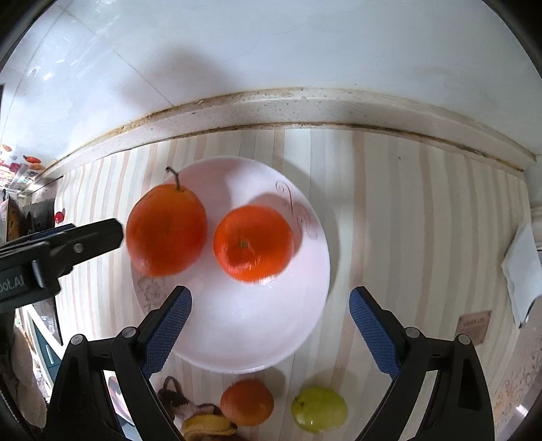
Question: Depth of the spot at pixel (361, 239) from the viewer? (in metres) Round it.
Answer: 0.18 m

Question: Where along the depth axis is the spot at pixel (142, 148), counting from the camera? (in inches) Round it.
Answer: 10 in

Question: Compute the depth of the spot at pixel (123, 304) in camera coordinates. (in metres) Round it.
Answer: 0.23 m

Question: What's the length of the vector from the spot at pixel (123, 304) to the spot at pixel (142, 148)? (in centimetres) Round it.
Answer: 23 cm

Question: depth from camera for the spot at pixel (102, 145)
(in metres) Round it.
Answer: 0.24 m

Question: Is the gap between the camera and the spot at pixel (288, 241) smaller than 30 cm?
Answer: yep

